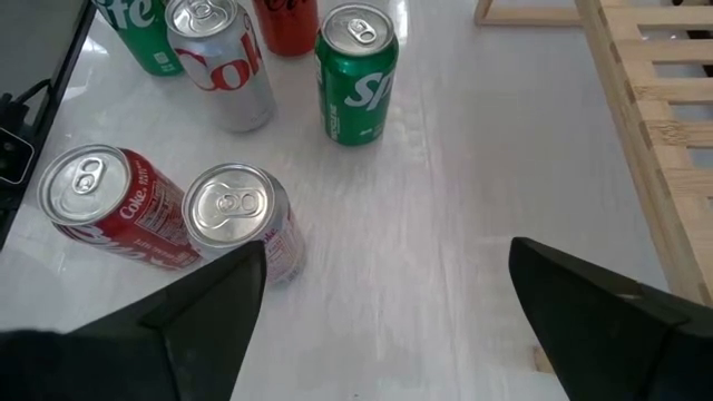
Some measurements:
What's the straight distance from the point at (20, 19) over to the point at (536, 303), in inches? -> Best guess: 24.3 in.
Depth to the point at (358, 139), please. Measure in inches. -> I'd estimate 13.7 in.
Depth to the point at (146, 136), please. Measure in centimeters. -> 37.0 cm from the camera.
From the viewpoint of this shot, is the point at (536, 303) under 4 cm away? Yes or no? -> No.
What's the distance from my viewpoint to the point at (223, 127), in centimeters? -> 36.1 cm from the camera.
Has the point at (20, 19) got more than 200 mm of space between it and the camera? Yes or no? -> Yes.
